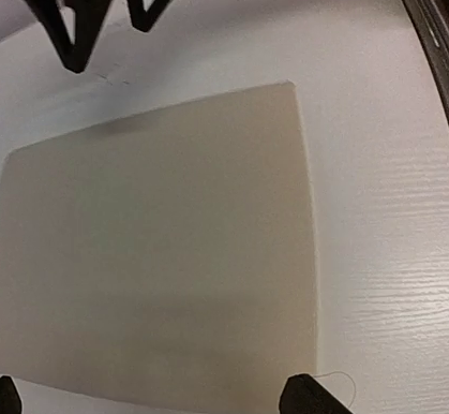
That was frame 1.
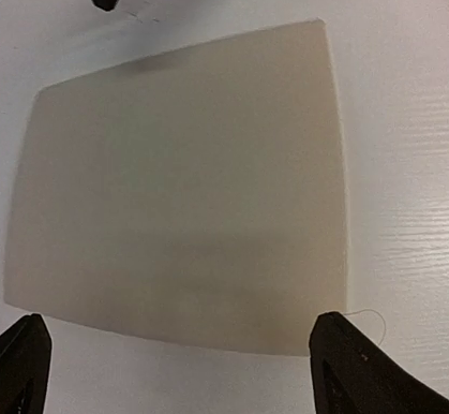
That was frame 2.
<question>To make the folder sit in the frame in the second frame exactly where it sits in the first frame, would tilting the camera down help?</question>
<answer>No</answer>
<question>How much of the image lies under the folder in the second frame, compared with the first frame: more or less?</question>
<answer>More</answer>
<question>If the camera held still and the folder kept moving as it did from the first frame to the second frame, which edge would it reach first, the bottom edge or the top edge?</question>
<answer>The top edge</answer>
